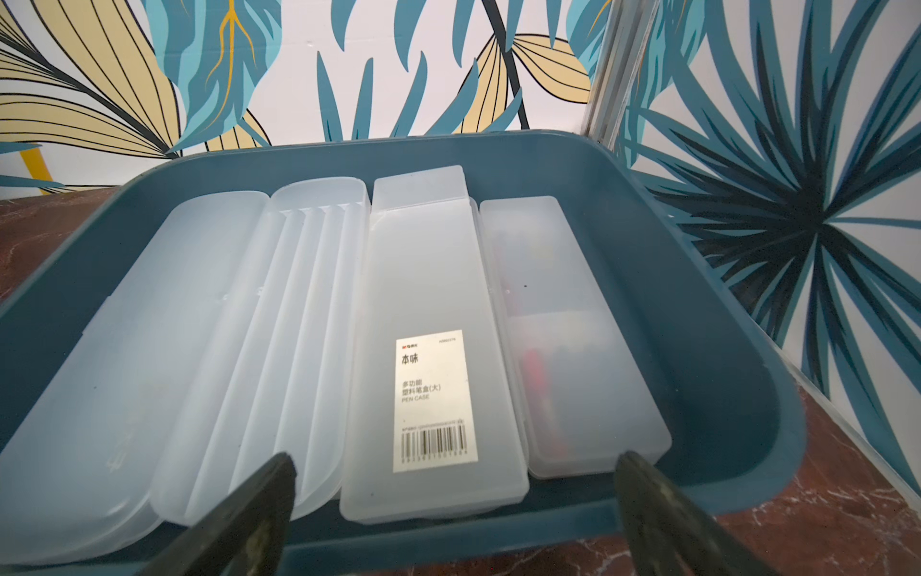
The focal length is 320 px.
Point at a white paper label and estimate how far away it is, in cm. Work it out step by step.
Position in the image: (433, 413)
Edge pixels: (419, 336), (436, 466)
Size in pixels = √((436 − 419)² + (466 − 336)²) = 131 px
Actual size ≈ 5.5 cm
Depth = focal length × actual size / size in pixels = 320 × 5.5 / 131 = 13.4 cm
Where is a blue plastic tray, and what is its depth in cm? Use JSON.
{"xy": [717, 377], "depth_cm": 15.0}
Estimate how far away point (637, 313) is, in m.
0.202
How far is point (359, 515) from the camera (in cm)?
11.7
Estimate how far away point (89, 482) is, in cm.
13.0
